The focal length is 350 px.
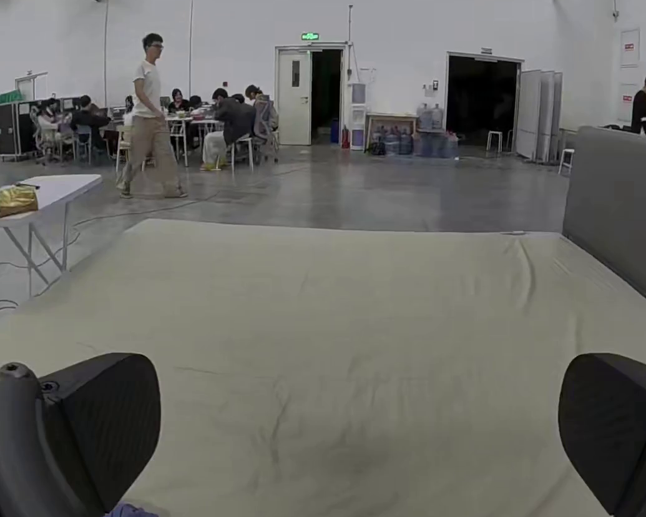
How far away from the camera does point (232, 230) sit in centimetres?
151.3

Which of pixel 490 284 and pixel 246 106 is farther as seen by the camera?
pixel 246 106

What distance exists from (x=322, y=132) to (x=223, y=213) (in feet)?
15.400

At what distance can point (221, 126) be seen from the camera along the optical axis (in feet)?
15.398

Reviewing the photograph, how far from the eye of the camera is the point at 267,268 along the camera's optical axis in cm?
120.9

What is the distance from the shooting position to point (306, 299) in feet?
3.386

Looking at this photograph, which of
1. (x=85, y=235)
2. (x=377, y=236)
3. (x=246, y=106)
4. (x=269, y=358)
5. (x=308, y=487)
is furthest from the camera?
(x=246, y=106)

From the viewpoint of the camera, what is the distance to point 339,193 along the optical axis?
4.009m

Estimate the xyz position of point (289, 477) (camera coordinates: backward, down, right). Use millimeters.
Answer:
(-527, 366, -61)

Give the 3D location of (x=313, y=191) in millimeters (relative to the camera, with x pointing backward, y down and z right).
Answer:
(-4044, -768, -119)

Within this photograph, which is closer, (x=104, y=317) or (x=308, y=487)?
(x=308, y=487)

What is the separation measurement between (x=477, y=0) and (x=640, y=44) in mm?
3729

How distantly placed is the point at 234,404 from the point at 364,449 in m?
0.261

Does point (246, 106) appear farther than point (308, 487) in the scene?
Yes

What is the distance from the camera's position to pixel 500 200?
149.95 inches

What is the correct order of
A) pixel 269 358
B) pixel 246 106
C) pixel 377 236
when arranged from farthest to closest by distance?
pixel 246 106
pixel 377 236
pixel 269 358

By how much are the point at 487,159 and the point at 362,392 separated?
6.561 metres

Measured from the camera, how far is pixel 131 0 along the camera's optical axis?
5.888 meters

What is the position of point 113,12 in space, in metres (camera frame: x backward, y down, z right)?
(-6.028, -5.386, -5.167)

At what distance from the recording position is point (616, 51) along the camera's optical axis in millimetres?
5042

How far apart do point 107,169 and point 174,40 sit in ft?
11.551

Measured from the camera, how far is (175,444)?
1.862ft

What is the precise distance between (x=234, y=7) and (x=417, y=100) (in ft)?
14.073
